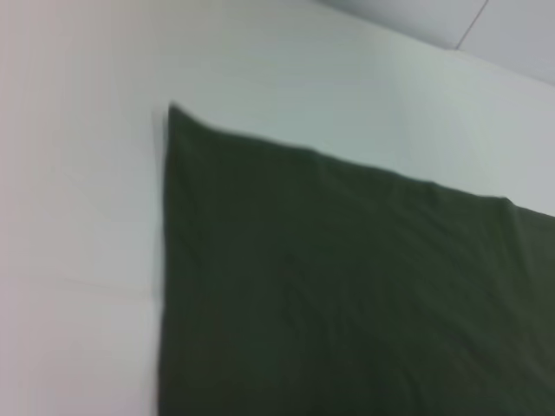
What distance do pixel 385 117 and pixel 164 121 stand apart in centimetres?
27.2

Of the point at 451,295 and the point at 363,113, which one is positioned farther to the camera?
the point at 363,113

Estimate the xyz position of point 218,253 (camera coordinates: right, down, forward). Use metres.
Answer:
(-0.036, 0.029, 0.361)

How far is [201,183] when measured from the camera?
15.95 inches

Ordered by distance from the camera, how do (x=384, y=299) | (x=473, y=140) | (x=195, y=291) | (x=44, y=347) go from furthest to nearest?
(x=473, y=140) → (x=384, y=299) → (x=195, y=291) → (x=44, y=347)

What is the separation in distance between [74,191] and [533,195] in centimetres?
49.0

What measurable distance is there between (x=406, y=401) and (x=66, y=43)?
1.327ft

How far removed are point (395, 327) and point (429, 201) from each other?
17.6 centimetres

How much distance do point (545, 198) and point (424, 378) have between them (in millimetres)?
356

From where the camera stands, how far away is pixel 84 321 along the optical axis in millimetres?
293

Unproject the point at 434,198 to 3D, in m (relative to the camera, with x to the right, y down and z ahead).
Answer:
(0.158, -0.013, 0.512)

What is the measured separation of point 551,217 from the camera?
22.39 inches

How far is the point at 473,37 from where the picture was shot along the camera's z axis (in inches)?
33.84

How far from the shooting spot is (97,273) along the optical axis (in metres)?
0.318

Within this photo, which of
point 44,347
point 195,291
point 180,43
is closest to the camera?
point 44,347

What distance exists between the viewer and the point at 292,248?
0.391 m

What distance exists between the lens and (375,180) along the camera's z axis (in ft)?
1.639

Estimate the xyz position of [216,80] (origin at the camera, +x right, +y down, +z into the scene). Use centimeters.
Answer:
(-5.5, -13.1, 52.7)

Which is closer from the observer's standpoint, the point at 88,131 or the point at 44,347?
the point at 44,347

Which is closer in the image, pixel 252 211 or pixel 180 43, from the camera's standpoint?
pixel 252 211

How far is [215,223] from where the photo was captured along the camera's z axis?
381 millimetres

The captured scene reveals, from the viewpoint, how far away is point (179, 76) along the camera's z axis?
1.661 feet

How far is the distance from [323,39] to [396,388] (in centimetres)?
49.8
